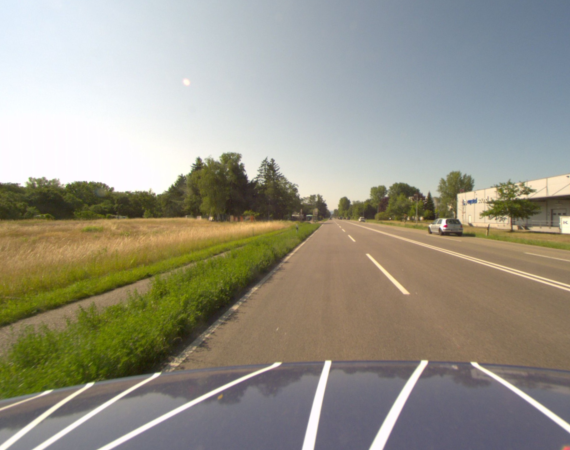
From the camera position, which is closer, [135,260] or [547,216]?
[135,260]

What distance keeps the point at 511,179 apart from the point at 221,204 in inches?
2272

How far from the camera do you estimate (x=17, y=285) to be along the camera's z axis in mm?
6912

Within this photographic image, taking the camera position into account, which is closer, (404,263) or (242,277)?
(242,277)

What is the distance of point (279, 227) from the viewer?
118 ft

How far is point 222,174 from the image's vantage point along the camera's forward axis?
6816cm

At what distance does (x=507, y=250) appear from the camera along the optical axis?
12.0 m

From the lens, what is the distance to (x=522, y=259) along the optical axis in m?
9.21

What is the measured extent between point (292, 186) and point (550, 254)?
63075 millimetres

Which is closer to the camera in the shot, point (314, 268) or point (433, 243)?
point (314, 268)

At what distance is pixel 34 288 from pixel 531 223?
6519cm

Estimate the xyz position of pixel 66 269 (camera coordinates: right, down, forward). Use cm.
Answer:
(-560, 115, 847)

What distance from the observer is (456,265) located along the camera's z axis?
26.8 ft

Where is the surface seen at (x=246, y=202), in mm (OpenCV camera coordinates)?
(-8667, -5480, 70572)

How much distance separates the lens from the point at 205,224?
49.7m

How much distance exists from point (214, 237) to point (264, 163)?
54.7m

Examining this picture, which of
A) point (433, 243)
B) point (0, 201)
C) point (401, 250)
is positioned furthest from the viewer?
point (0, 201)

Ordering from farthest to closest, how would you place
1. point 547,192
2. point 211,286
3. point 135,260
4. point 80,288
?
point 547,192, point 135,260, point 80,288, point 211,286

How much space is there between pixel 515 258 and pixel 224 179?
2498 inches

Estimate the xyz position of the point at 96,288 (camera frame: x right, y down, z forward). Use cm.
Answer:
(-455, 157, 791)

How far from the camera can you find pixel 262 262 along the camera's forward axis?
339 inches

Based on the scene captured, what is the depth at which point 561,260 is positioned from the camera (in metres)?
9.15

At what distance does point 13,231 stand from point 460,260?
127 ft
